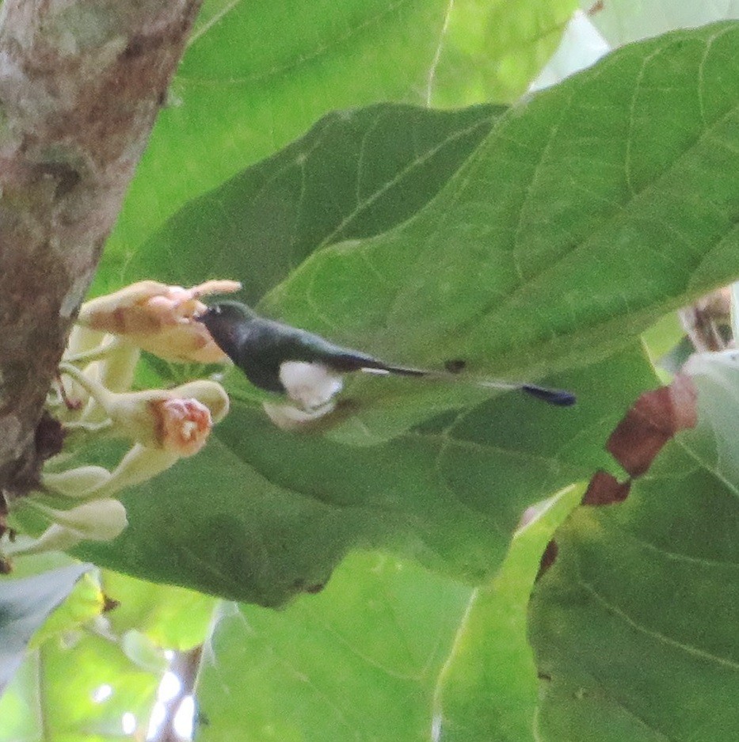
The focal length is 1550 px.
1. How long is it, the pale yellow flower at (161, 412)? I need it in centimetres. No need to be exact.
approximately 5 cm
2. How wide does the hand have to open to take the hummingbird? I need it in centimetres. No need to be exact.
approximately 2 cm
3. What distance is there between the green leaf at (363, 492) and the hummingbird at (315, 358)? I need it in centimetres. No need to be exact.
approximately 9 cm
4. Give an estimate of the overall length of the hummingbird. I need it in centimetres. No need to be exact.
approximately 11 cm
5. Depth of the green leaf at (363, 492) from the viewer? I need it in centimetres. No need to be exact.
approximately 52 cm
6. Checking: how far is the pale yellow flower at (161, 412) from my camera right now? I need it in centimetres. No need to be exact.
approximately 42 cm
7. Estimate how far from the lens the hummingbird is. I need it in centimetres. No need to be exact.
approximately 43 cm
